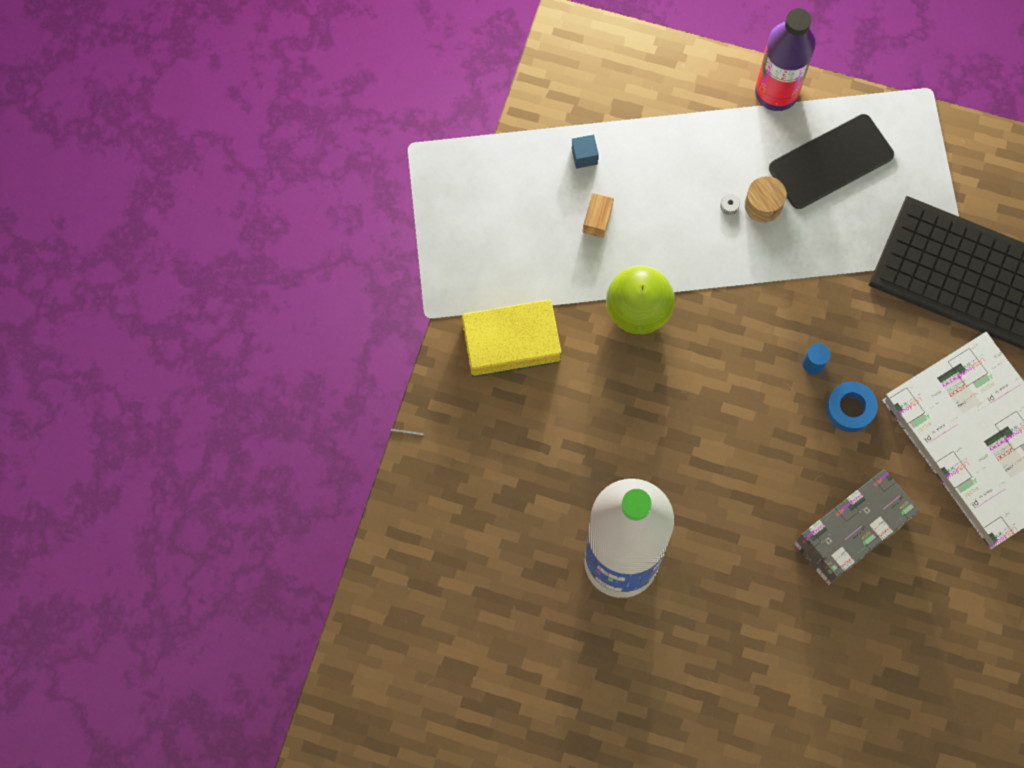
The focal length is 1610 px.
the gear at (727, 201) distance to camera: 2.04 meters
the bottle at (785, 62) observed depth: 1.97 meters
the block at (598, 215)/point (820, 54) farther from lens: point (820, 54)
viewer distance to point (796, 169): 2.05 meters
distance camera to point (974, 509): 1.90 meters
